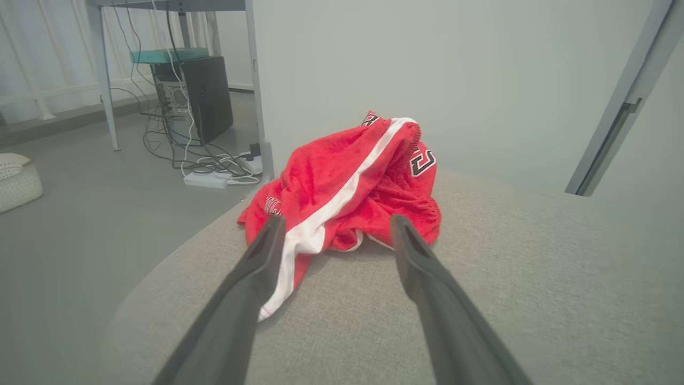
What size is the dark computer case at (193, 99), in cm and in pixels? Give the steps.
True size: about 45.0 cm
Opposite edges: (187, 60), (200, 144)
Size in pixels = sqrt((200 - 187)^2 + (144 - 60)^2) = 85 px
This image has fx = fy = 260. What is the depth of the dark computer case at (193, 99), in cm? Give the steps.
Depth = focal length * true size / size in pixels = 260 * 45.0 / 85 = 137.6 cm
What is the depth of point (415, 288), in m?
0.078
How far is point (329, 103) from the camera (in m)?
0.826
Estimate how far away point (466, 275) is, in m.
0.253
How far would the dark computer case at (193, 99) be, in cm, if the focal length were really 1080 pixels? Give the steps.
Depth = focal length * true size / size in pixels = 1080 * 45.0 / 85 = 571.8 cm
